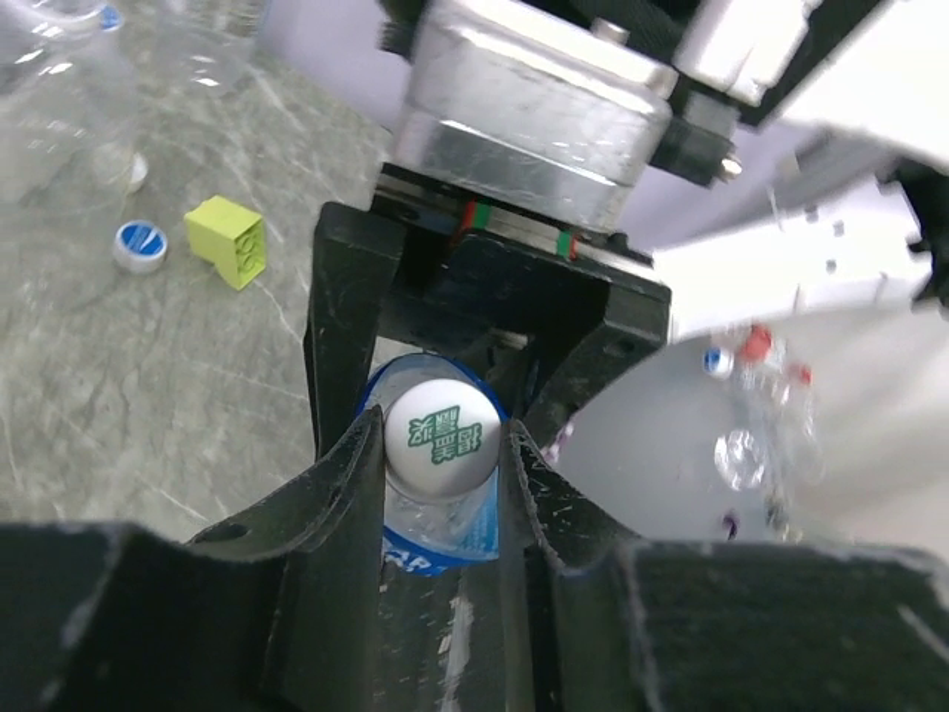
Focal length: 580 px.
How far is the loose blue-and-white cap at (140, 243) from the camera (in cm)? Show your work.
Real size: about 3.5 cm
Opposite edges: (131, 272), (148, 222)
Apparent size = sqrt((148 - 131)^2 + (272 - 222)^2) = 53 px
Depth = focal length * real size / apparent size = 580 * 3.5 / 53 = 38.3 cm
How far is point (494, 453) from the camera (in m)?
0.14
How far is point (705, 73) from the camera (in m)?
0.09
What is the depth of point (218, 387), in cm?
38.0
